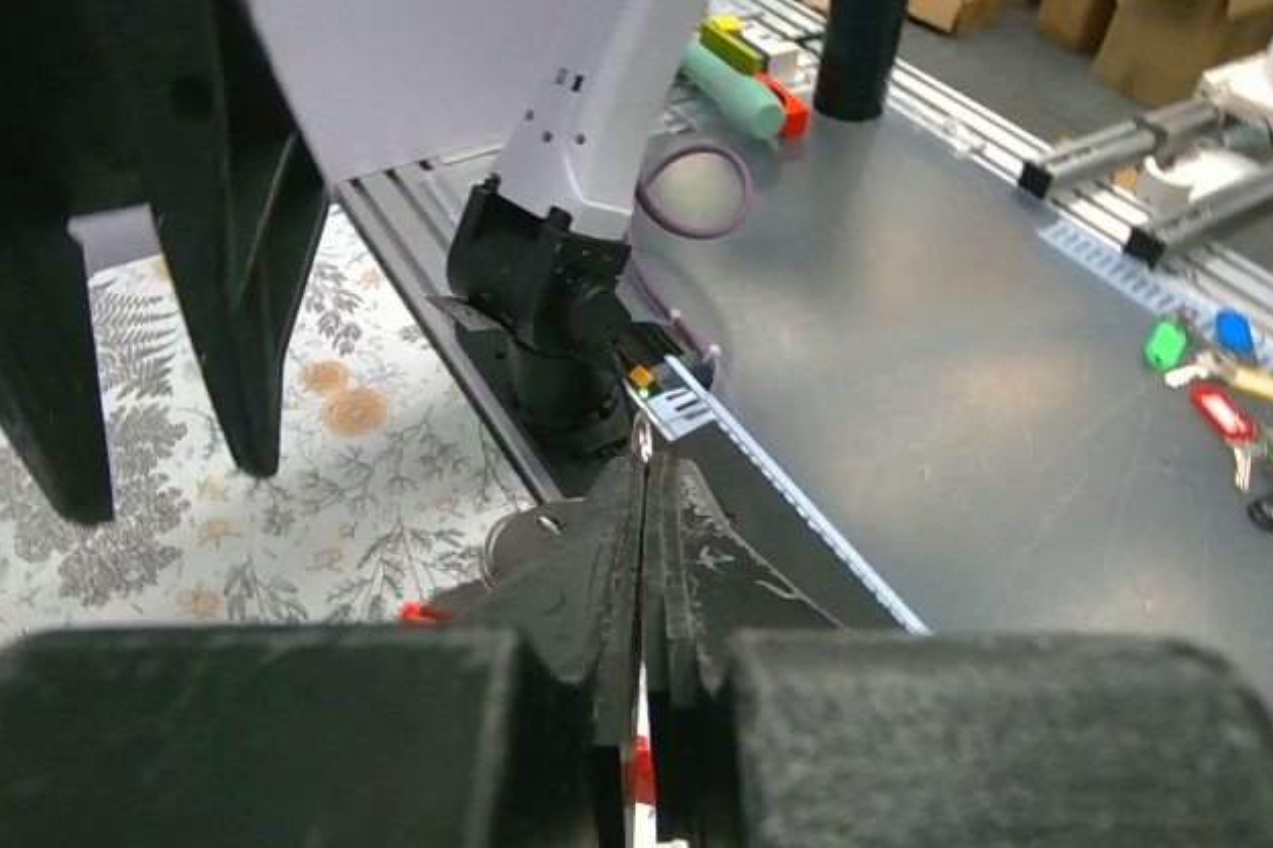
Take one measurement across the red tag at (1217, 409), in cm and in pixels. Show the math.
Real span ≈ 4.6 cm
Endpoints: (1194, 386), (1247, 439)
Span in the image = sqrt((1247 - 1194)^2 + (439 - 386)^2) = 75 px
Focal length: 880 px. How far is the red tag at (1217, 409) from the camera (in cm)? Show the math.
Depth = focal length * real span / span in the image = 880 * 4.6 / 75 = 54.0 cm
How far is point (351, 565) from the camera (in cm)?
46.7
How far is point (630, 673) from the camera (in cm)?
6.7
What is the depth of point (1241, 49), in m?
2.611
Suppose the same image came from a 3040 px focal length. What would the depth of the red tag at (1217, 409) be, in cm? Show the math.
Depth = focal length * real span / span in the image = 3040 * 4.6 / 75 = 186.5 cm
